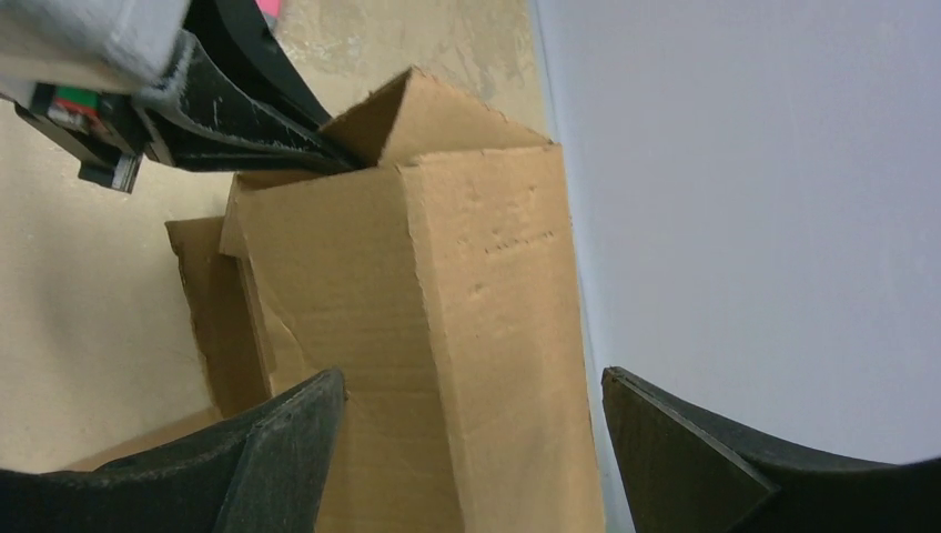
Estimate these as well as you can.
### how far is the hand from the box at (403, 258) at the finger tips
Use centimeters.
Roughly 3.9 centimetres

